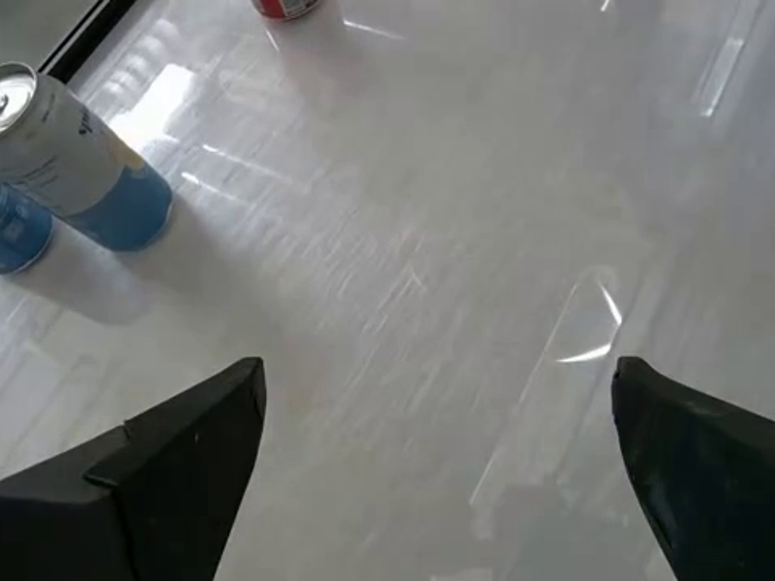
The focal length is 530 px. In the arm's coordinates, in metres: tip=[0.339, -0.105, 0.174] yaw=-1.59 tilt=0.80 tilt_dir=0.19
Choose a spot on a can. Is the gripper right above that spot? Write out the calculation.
Can: pixel (28, 131)
Where the gripper would land: (487, 472)
Offset right in the picture ≈ -0.221 m
Offset up in the picture ≈ 0.164 m
Picture right, in the arm's axes = (cos(yaw), sin(yaw)) = (cos(-1.59), sin(-1.59)) = (-0.019, -1.000)
Picture up, in the arm's axes = (-sin(yaw), cos(yaw)) = (1.000, -0.019)
Move = offset right × picture right + offset up × picture up = -0.221 × (-0.019, -1.000) + 0.164 × (1.000, -0.019) = (0.168, 0.218) m
Goal = tip + move = (0.339, -0.105) + (0.168, 0.218) = (0.507, 0.113) m
Distance to move = √(0.168² + 0.218²) = 0.275 m
Lined up (within 0.02 m)? 0.275 ≥ 0.02, so no
